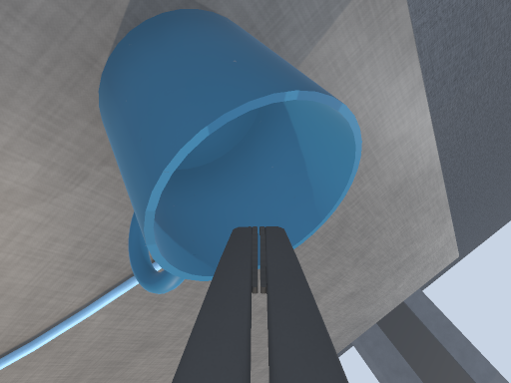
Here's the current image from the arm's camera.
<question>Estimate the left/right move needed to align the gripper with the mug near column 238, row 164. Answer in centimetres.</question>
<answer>Close to 1.2 centimetres left.</answer>
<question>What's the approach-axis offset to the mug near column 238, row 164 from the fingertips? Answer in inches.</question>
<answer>Close to 2.9 inches.</answer>
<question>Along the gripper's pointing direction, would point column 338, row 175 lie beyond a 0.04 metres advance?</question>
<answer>no</answer>
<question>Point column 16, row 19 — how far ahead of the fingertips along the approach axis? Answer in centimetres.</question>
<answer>That'd be 4.0 centimetres.</answer>
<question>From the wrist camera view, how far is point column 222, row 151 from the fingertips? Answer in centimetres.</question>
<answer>It measures 8.8 centimetres.</answer>
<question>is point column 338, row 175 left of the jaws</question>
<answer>no</answer>
